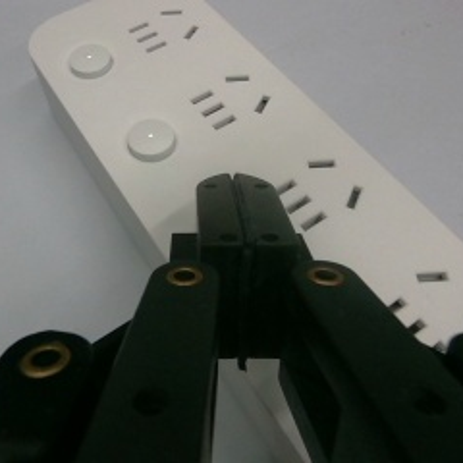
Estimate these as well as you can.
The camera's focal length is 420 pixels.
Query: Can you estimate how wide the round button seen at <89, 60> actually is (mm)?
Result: approx. 15 mm
